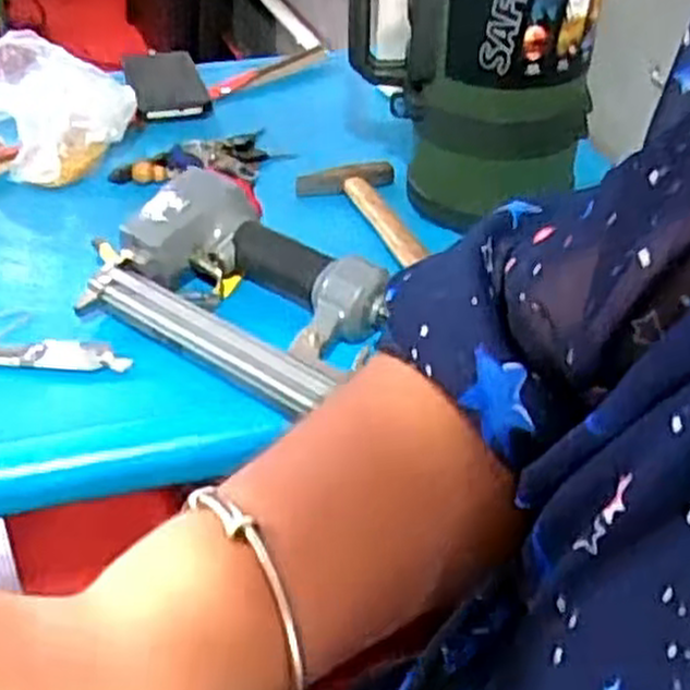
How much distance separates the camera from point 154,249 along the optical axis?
0.63 meters

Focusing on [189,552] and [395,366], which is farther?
[395,366]

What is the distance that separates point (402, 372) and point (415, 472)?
0.157 feet

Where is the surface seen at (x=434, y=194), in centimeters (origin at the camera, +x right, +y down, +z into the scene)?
(7.7, -13.0, 74.3)

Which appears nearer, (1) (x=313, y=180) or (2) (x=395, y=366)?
(2) (x=395, y=366)

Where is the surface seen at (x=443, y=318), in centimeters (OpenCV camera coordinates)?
(3.6, -1.0, 32.2)

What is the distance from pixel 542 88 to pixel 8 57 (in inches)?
20.65

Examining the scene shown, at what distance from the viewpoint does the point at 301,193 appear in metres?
0.80

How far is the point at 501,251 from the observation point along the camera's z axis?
35.4 centimetres

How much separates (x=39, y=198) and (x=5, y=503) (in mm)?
333

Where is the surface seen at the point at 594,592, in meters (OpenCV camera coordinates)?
(0.067, 0.066, 0.250)

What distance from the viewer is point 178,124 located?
870 millimetres

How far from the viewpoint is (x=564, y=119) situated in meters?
0.69

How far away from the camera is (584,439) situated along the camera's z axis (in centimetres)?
26.0

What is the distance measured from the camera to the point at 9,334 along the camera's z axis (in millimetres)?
614

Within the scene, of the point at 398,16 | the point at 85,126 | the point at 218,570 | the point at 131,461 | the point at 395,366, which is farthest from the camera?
the point at 398,16

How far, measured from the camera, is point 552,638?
25.9 cm

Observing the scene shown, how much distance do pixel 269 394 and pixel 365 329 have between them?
10.2 cm

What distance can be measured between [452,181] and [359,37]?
0.14 m

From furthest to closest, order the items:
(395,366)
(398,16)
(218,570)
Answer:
(398,16) → (395,366) → (218,570)

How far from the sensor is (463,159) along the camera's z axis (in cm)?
71.0

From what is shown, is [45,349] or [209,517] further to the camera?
[45,349]

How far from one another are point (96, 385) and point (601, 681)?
0.42m
